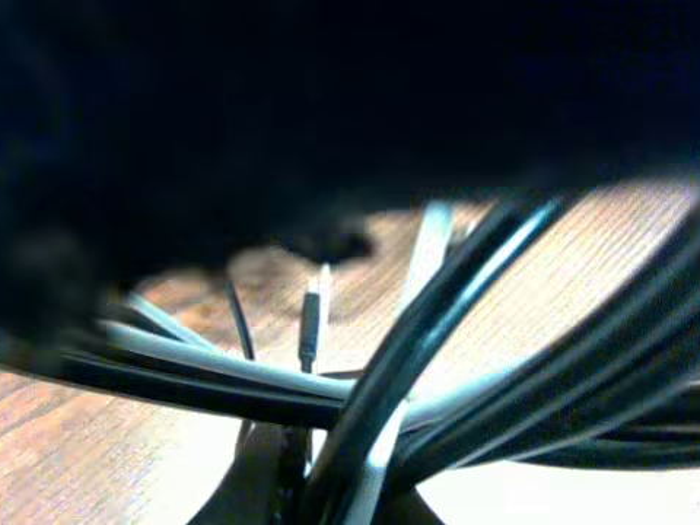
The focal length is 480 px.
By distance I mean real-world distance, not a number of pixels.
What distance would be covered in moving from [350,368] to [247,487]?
0.637 feet

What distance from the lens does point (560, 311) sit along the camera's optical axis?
29.7 centimetres

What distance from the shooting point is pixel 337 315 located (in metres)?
0.255

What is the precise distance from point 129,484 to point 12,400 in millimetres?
66

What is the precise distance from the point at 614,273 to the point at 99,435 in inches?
12.34

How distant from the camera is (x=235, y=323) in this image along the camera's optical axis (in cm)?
24.0

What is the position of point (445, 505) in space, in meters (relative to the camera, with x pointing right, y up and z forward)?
(0.051, -0.130, 0.256)

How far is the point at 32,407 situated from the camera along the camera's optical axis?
0.208m

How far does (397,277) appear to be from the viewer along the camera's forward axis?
26.6cm

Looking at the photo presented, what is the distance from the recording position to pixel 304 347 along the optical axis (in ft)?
0.810

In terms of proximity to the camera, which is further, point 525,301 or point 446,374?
point 525,301

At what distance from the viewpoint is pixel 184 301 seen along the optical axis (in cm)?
23.3

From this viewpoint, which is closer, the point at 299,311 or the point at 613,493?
the point at 299,311

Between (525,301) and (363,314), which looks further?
(525,301)

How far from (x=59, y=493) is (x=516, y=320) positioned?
255 mm

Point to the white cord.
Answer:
[215, 359]

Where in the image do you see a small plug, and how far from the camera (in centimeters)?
(312, 314), 25.1 centimeters

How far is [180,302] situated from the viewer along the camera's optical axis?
0.764ft

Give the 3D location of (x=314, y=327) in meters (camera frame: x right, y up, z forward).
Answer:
(-0.019, -0.034, 0.250)
